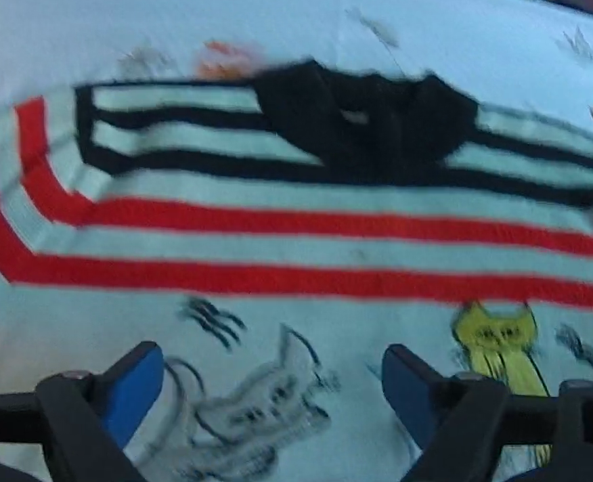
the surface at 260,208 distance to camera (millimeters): 276
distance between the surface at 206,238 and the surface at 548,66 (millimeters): 367
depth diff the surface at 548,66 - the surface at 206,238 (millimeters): 157
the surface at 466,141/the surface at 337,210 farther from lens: surface at 466,141
